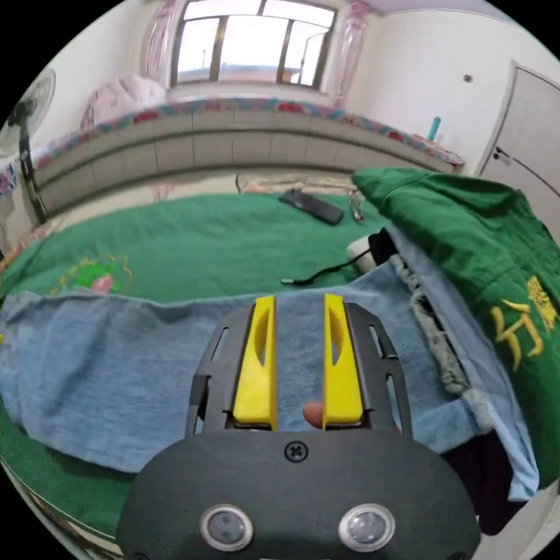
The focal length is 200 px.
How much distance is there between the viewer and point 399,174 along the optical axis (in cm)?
29.3

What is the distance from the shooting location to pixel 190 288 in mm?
407

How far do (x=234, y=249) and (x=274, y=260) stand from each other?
0.110m

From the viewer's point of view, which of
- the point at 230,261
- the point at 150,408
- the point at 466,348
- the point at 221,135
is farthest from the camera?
the point at 221,135

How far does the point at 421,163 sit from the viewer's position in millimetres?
1582

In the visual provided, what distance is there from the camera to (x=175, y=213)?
0.586m

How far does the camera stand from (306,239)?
0.547 meters

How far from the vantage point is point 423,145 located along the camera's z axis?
142.3 centimetres

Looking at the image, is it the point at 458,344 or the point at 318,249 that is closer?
the point at 458,344

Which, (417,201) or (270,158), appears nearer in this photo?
(417,201)

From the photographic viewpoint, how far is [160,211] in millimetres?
596

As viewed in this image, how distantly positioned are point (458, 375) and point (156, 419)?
0.438 metres

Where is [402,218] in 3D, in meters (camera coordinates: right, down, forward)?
(0.185, -0.100, 0.255)

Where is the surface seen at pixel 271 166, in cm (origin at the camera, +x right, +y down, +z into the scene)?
(-8.6, -89.9, 142.2)

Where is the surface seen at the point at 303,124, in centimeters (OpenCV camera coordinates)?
(14.0, -117.7, 121.8)

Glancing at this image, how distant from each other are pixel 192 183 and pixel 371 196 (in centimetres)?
78.3

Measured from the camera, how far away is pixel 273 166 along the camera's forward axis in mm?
1428

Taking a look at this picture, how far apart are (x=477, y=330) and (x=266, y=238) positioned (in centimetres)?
50.2

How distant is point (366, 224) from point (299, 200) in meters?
0.254

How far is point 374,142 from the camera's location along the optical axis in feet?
4.535

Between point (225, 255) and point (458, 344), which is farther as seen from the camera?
point (225, 255)

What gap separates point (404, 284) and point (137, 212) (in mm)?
829

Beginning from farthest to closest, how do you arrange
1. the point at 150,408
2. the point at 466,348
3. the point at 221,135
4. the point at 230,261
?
the point at 221,135
the point at 230,261
the point at 150,408
the point at 466,348
